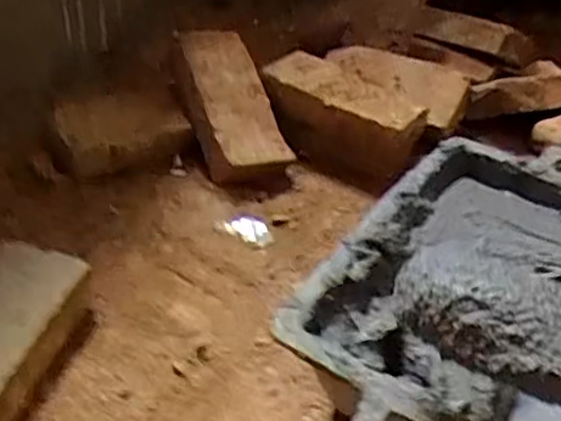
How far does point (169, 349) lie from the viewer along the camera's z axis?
747 millimetres

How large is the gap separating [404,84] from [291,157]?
21.5 centimetres

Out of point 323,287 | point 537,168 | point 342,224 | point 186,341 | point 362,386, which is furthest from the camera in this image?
point 342,224

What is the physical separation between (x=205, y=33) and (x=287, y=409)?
563 millimetres

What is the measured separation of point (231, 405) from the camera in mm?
703

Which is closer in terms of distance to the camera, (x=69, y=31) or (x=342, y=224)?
(x=342, y=224)

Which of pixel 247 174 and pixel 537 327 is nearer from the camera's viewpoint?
pixel 537 327

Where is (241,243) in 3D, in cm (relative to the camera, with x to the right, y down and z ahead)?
(-5.0, 4.3, 88.7)

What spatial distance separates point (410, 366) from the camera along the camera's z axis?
2.152 feet

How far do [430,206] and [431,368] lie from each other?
0.221 metres

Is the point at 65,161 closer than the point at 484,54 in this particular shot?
Yes

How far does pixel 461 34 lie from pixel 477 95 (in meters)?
0.221

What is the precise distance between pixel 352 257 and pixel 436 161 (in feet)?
0.703

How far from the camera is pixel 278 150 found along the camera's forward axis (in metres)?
1.003

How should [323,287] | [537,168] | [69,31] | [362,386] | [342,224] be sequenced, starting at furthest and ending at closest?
[69,31] > [342,224] > [537,168] > [323,287] > [362,386]

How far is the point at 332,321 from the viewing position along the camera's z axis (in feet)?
2.183

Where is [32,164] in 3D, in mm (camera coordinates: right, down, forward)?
(-331, -61, 921)

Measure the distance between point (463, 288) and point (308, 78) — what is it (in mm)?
594

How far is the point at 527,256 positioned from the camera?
0.797m

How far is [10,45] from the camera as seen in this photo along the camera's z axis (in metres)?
1.208

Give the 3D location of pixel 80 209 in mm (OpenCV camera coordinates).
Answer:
(-257, -1, 890)

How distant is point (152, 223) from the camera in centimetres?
92.1

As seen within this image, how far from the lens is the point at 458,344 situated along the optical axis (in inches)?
19.40
